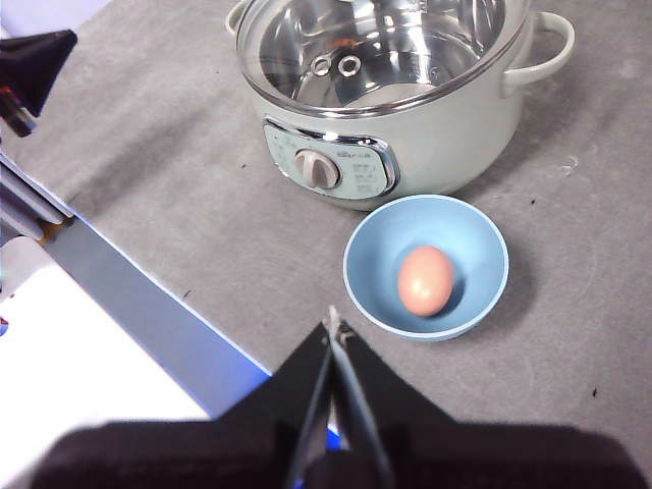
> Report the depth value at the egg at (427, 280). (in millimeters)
352 millimeters
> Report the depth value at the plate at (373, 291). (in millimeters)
374 millimeters
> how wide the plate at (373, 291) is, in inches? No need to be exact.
5 inches
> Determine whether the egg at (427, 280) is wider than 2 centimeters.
yes
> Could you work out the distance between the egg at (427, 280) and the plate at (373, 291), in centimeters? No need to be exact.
5 centimeters
